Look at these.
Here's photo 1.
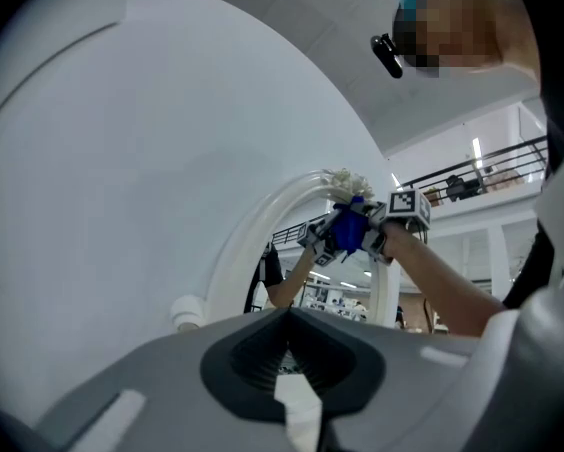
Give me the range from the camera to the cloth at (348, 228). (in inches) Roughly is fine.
15 in

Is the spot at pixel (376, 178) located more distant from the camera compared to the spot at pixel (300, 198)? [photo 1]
yes

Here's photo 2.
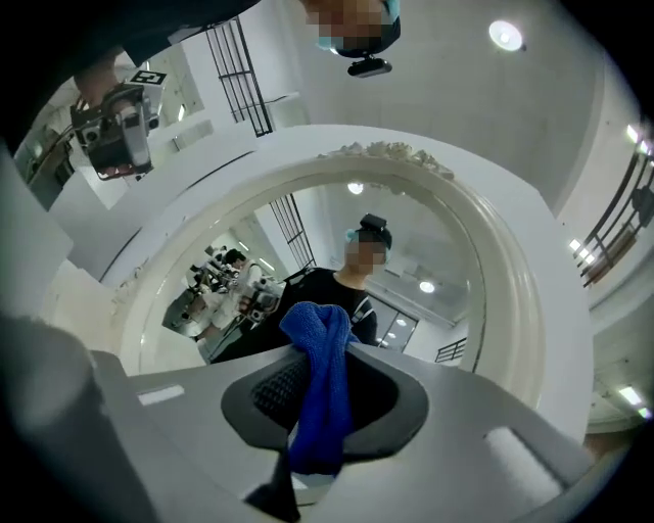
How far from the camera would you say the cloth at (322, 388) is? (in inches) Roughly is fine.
3 in

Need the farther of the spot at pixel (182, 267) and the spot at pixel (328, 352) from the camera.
the spot at pixel (182, 267)

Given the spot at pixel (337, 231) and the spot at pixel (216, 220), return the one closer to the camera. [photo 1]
the spot at pixel (216, 220)

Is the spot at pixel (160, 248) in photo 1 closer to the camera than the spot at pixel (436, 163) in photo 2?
yes

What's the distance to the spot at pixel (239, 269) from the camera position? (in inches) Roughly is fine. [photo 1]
8 in

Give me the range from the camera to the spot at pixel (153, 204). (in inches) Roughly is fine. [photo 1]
7 in

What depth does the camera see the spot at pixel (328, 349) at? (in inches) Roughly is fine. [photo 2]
4 in

